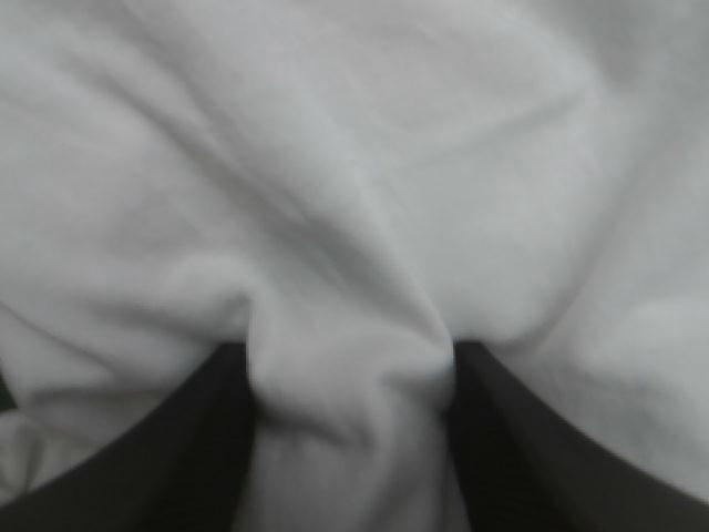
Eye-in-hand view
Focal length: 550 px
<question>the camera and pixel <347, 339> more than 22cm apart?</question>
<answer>No.</answer>
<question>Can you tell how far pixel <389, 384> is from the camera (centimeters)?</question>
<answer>10.7cm.</answer>
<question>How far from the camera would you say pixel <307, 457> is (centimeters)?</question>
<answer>11.1cm.</answer>
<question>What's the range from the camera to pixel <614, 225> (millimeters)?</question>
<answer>114mm.</answer>
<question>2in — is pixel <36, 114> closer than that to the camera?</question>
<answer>No.</answer>
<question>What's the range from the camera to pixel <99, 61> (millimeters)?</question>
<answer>106mm.</answer>
